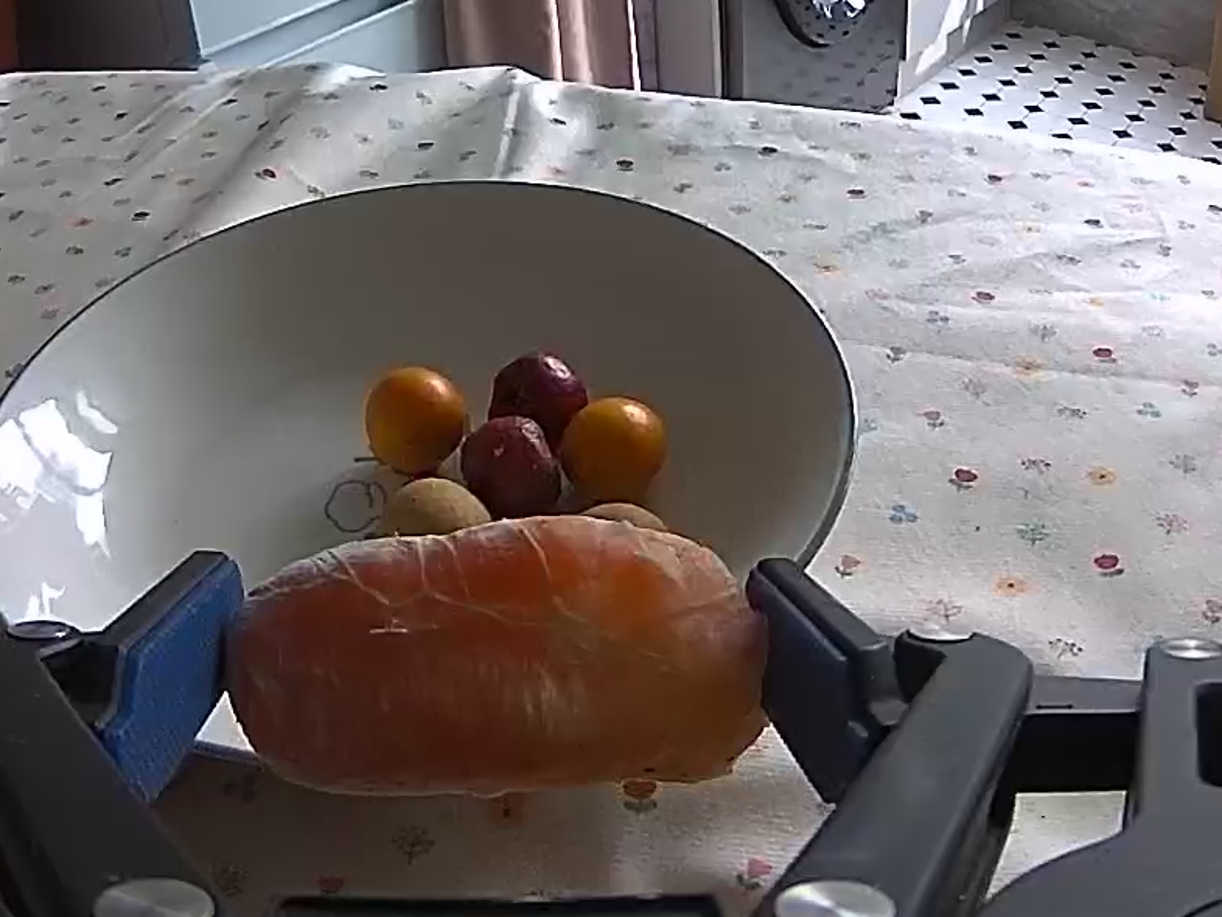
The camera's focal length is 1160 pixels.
Q: With respect to the white bowl at [184, 359], is the peeled orange at [495, 655] on the right or the left as seen in the photo?
A: right
Q: If the gripper picked up the peeled orange at [495, 655], would it bring it closer to the camera or farther from the camera to place it at the white bowl at [184, 359]?
A: farther
Q: In the wrist camera image, which vertical direction is the peeled orange at [495, 655] from the white bowl at [184, 359]? Reply with down or up.
A: down
